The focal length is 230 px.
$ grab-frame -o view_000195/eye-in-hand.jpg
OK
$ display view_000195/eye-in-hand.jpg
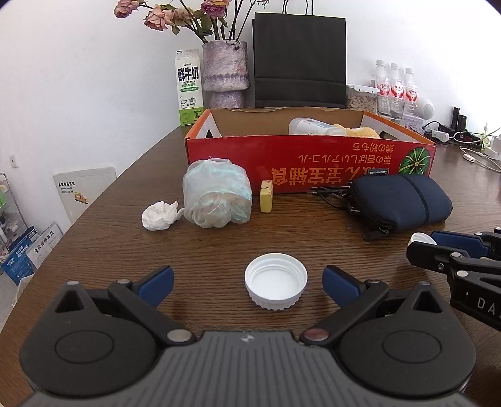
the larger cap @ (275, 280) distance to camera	0.150 m
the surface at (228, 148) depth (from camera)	0.231 m
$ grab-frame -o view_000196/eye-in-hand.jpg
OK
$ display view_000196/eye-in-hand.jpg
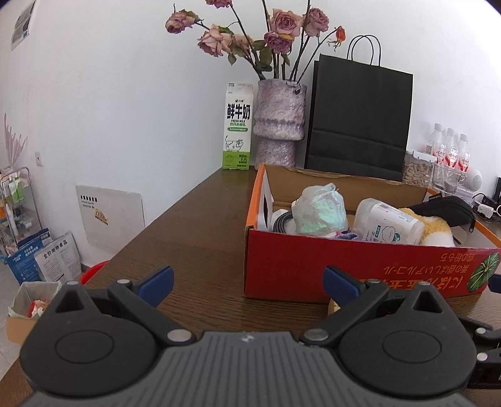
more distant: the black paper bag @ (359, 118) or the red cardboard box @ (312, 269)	The black paper bag
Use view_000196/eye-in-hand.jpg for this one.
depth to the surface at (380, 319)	0.061 m
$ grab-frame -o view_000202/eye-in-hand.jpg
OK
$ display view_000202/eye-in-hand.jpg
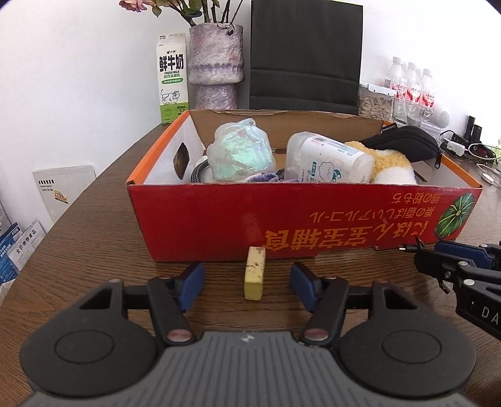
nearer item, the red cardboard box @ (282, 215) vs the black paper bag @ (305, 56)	The red cardboard box
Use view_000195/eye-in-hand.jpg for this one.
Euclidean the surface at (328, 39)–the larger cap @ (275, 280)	0.631 m
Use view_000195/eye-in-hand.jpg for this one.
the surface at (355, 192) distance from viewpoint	0.212 m
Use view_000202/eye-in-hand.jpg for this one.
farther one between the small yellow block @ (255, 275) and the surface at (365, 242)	The surface at (365, 242)
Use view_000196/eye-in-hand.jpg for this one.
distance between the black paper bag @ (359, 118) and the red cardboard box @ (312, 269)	0.470 m
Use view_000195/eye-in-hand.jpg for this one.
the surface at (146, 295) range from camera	0.102 m
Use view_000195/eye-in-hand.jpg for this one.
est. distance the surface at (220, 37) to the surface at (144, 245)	0.581 m
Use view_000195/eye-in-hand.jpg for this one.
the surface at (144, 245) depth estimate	0.201 m
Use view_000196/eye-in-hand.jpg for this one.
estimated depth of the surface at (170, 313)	0.175 m
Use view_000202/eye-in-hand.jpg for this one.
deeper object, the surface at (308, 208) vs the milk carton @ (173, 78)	The milk carton @ (173, 78)
